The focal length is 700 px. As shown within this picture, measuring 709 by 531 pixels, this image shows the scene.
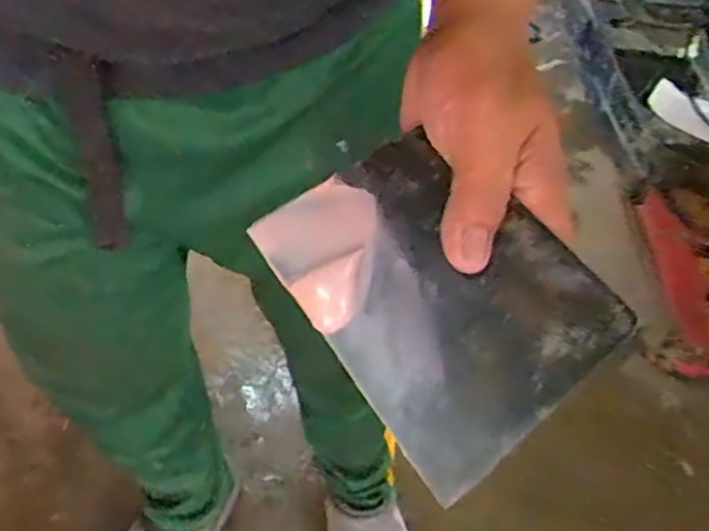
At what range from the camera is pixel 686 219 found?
1.02 m

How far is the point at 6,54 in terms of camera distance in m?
0.40

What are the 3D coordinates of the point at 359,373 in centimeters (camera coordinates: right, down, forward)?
(0.2, 4.2, 26.9)

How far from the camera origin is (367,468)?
3.392ft

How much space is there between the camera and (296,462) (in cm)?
110.7

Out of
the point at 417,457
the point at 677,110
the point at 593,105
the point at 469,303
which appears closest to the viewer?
the point at 417,457

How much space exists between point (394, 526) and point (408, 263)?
839 millimetres

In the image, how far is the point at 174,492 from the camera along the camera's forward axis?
35.76 inches

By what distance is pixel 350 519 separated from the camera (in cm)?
100.1

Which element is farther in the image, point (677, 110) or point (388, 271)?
point (677, 110)

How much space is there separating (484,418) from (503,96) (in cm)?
12.7

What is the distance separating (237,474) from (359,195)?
944 mm

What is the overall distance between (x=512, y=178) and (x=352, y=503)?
0.83m

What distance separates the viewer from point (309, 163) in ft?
1.67

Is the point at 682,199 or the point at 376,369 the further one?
the point at 682,199

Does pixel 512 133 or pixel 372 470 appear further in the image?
pixel 372 470

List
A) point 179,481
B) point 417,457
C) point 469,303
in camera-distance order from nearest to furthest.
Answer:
1. point 417,457
2. point 469,303
3. point 179,481

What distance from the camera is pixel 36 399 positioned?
3.956ft

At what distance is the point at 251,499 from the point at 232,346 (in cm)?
28.6

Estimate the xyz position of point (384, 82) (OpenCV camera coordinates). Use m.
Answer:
(0.022, -0.131, 0.497)

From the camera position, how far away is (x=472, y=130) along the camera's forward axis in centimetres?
28.1

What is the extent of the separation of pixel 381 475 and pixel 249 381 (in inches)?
13.03

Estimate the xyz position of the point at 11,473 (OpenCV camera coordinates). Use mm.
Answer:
(-549, 334, 1114)
